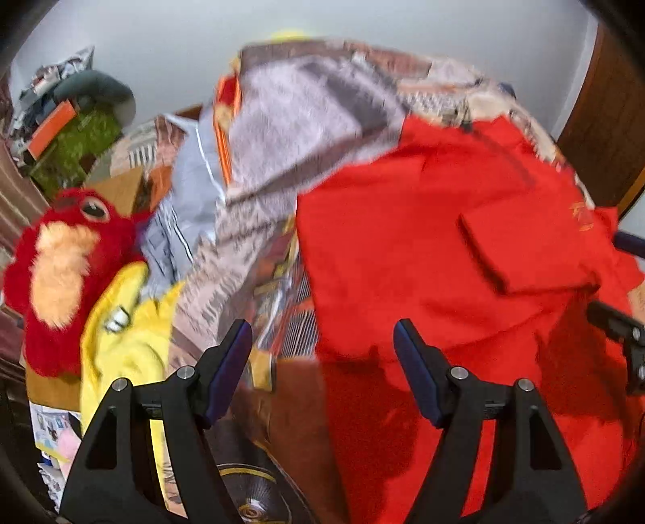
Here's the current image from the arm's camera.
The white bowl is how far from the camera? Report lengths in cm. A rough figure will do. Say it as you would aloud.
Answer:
not visible
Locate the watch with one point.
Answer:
not in frame
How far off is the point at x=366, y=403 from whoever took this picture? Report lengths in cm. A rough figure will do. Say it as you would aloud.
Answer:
seventeen centimetres
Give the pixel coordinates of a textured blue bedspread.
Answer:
no textured blue bedspread in this image
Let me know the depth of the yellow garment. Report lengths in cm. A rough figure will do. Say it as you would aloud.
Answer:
eighteen centimetres
